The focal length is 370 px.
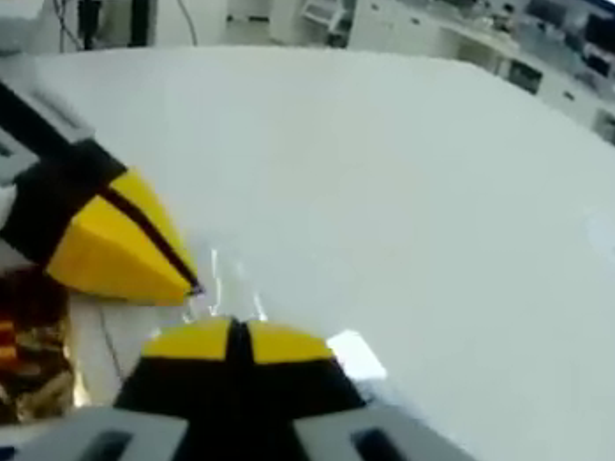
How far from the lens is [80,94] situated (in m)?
0.249

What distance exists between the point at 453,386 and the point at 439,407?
0.54 inches

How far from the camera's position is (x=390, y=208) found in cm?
23.5

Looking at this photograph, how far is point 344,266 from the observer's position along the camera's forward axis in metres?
0.186

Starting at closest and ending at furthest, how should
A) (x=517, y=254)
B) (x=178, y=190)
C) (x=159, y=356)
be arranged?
(x=159, y=356) < (x=178, y=190) < (x=517, y=254)

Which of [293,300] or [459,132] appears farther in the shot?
[459,132]

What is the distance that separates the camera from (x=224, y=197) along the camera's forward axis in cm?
20.1

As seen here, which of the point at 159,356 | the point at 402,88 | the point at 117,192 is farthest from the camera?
the point at 402,88

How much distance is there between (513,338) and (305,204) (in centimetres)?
14.3

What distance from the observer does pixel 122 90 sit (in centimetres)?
27.1

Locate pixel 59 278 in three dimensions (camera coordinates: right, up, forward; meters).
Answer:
(-0.080, -0.020, 0.103)

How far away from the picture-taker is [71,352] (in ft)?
0.356

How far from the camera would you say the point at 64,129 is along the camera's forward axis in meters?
0.118

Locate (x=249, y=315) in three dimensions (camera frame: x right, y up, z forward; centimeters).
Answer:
(-2.3, -3.5, 14.9)

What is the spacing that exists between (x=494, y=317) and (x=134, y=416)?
7.02 inches

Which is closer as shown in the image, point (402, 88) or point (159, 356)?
point (159, 356)

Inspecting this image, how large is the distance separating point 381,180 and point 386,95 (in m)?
0.206

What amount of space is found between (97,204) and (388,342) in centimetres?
12.8

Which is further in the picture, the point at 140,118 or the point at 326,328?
the point at 140,118

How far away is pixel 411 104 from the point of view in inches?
16.53

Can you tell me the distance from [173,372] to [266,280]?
0.274 feet

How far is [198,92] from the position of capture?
301 millimetres

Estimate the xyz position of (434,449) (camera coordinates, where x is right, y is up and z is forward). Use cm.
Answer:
(2.7, -4.5, 6.2)
